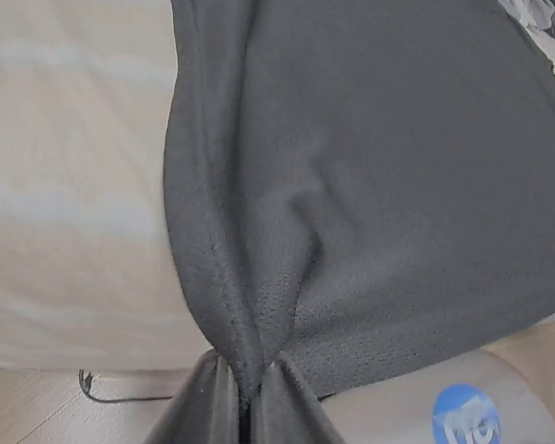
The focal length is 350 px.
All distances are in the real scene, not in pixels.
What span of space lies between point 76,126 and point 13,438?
0.47 m

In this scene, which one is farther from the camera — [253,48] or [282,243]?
[253,48]

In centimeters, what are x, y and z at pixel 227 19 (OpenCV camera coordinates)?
(-2.8, -11.8, 18.1)

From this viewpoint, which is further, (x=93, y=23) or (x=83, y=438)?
(x=83, y=438)

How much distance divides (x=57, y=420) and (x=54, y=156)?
0.44 m

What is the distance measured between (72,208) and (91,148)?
0.083 ft

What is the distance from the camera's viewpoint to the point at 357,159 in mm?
178

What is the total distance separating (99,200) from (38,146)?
3.4 cm

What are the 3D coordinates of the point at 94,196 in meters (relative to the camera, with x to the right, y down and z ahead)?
(-0.070, -0.009, 0.123)

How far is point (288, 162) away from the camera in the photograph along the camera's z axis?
0.501 feet

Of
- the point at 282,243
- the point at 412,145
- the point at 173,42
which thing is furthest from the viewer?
the point at 412,145

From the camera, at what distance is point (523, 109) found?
0.30 meters

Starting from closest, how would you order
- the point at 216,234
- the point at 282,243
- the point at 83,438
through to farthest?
the point at 216,234 < the point at 282,243 < the point at 83,438

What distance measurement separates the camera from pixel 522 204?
22.9 cm

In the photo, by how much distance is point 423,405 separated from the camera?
29.7 cm

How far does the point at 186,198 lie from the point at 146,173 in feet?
0.09

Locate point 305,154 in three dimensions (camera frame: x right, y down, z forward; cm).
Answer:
(1.3, -3.1, 16.0)

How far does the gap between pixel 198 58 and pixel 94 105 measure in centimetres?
5.7

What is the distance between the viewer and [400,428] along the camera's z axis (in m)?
0.28

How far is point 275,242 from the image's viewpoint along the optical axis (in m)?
0.13

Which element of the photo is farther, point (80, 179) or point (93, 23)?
point (93, 23)

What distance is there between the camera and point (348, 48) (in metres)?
0.22

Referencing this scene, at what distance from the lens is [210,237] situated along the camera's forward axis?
11.2 centimetres
